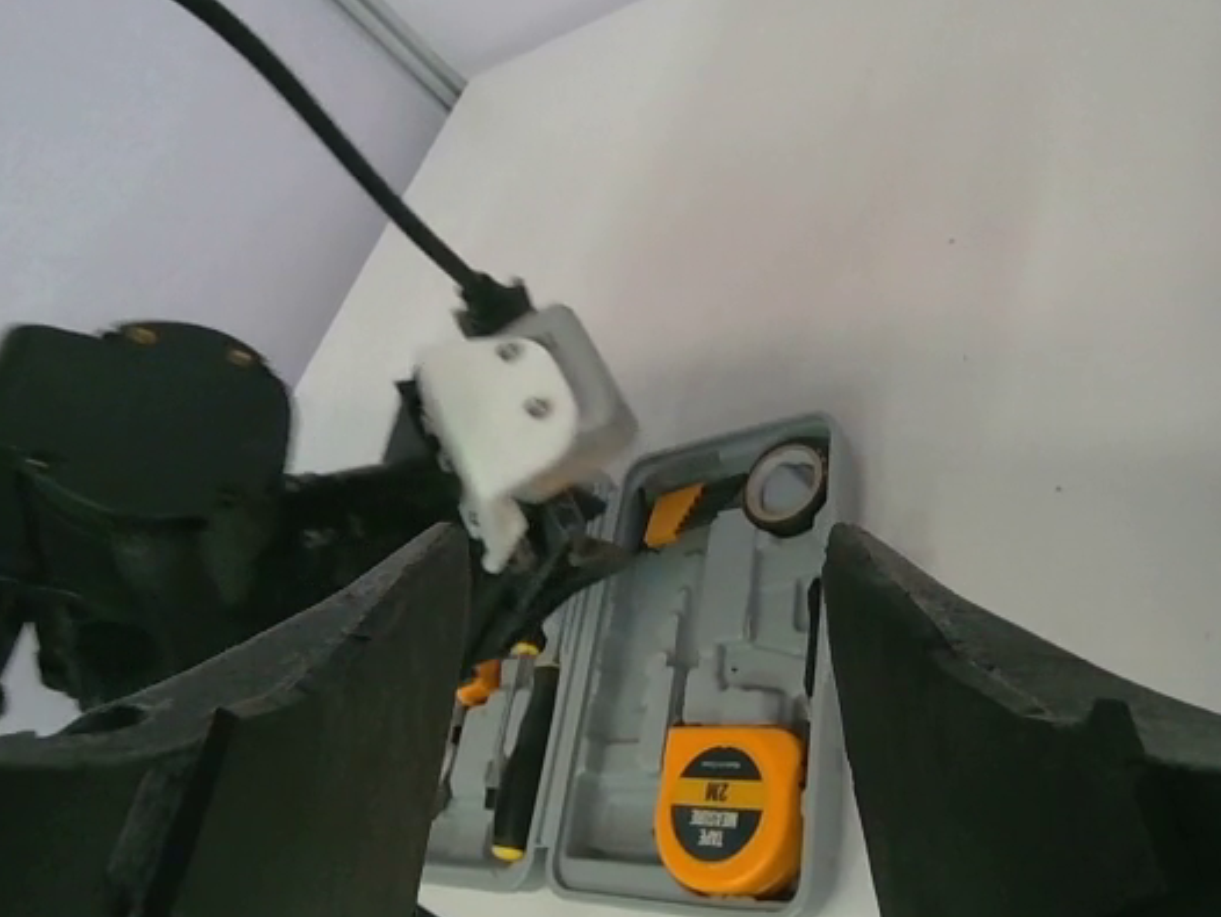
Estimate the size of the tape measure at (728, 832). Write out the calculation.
True size: about 5.6 cm
Endpoints: (728, 727), (728, 894)
Apparent size = 894 - 727 = 167 px
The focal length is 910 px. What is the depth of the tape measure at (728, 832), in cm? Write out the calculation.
Distance from the camera = focal length * true size / apparent size = 910 * 5.6 / 167 = 30.5 cm
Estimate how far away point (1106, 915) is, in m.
0.062
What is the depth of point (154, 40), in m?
0.813
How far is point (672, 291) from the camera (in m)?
0.543
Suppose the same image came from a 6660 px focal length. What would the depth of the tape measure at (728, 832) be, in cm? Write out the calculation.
Distance from the camera = focal length * true size / apparent size = 6660 * 5.6 / 167 = 223.3 cm
